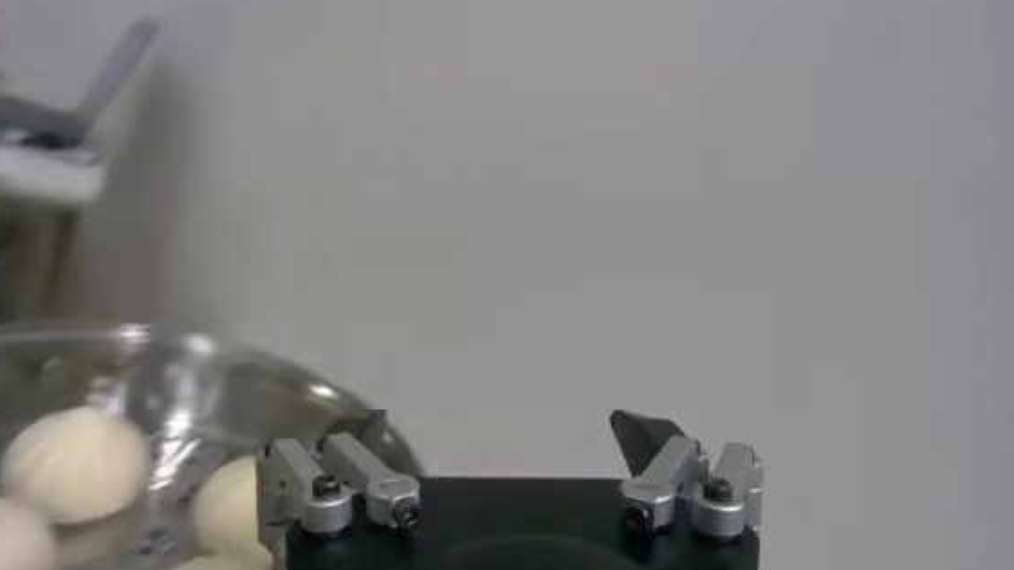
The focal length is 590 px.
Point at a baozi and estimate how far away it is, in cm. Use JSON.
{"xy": [71, 462], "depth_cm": 33.4}
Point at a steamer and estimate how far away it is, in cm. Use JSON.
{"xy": [159, 354], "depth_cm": 44.3}
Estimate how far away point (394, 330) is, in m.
0.718
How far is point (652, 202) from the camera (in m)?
0.510
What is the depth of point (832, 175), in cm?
42.0
